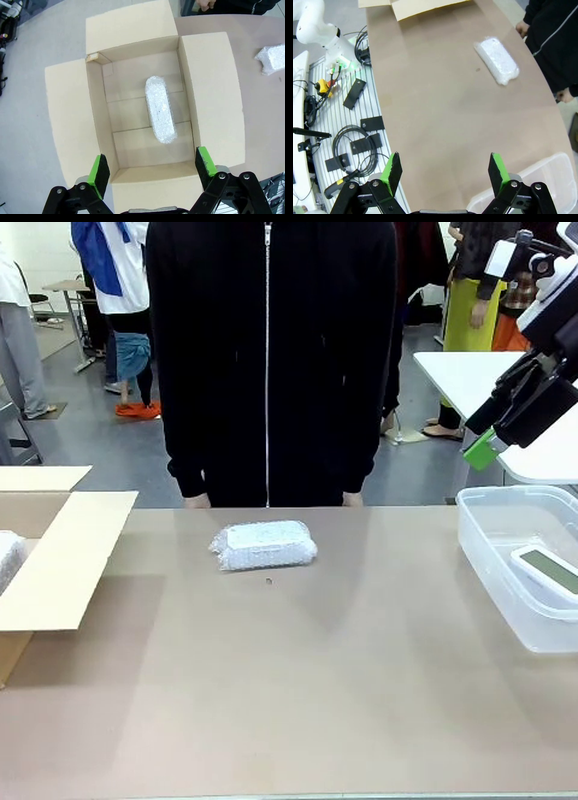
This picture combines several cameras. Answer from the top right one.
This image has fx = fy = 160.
**Question:** Is the wrapped clock located at (496,60) or point (397,198) the nearer one?
**Answer:** wrapped clock located at (496,60)

**Question:** I need to know if point (368,105) is closer than 1.3 metres to the camera.
**Answer:** yep

**Question:** How much distance separates the camera from point (499,26)? Answer in meters. Leave out the unit.
**Answer:** 0.562

**Question:** What distance separates point (429,30) from the camera? Answer in meters. Leave out the unit.
**Answer:** 0.585

**Question:** Give me the direct distance from point (537,77) to the wrapped clock located at (496,60). Answer in meters. Leave out the unit.
**Answer:** 0.185

